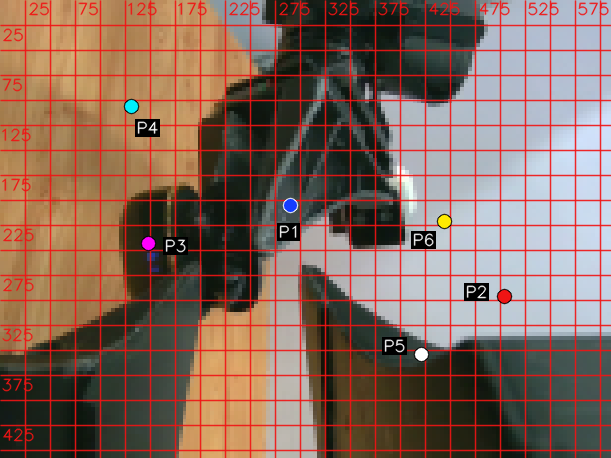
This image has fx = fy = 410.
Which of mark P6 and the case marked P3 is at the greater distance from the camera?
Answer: That's mark P6.
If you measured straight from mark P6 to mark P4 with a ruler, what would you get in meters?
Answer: roughly 0.472 m
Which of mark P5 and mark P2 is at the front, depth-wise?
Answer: The closer one is mark P5.
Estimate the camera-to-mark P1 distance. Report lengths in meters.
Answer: 0.175 m, roughly.
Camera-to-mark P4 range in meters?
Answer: Mark P4 sits about 0.434 m away.
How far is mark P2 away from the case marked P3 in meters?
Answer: It comes to 0.556 m.
